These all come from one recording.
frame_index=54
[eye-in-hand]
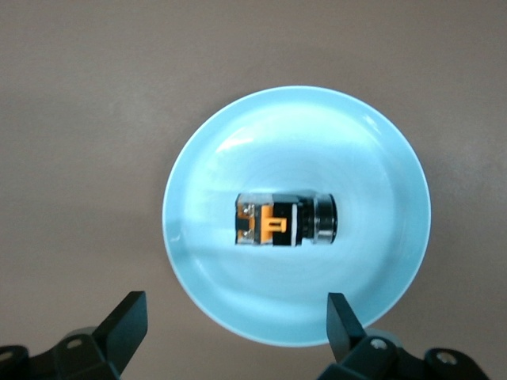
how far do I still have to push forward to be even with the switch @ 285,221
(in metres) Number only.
0.034
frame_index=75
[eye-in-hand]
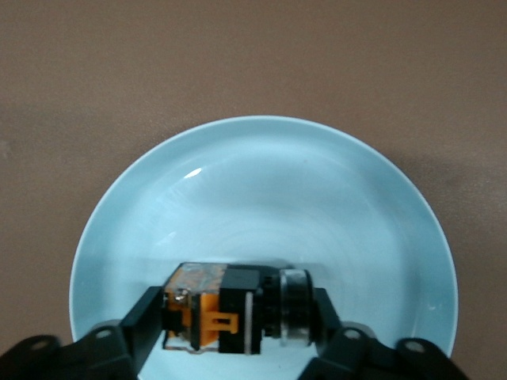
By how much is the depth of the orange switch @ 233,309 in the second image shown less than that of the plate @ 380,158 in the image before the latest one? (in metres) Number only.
0.087
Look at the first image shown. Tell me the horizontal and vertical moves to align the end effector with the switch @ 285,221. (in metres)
right: 0.029, up: 0.042
